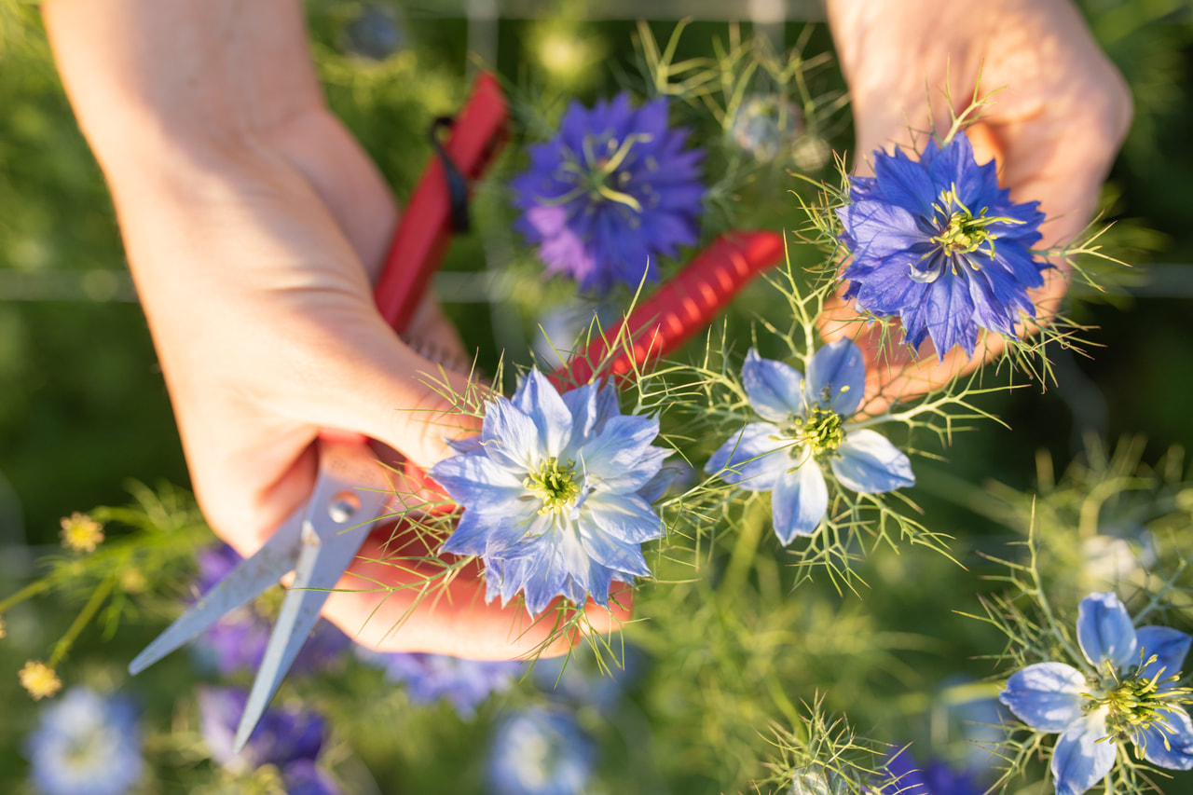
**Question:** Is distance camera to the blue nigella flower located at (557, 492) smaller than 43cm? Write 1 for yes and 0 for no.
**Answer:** 1

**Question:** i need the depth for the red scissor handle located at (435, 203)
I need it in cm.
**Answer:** 26.3cm.

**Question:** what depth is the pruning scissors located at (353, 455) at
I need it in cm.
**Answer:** 22.4cm.

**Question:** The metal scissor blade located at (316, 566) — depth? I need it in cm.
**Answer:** 21.4cm.

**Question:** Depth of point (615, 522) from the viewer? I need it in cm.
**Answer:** 17.3cm.

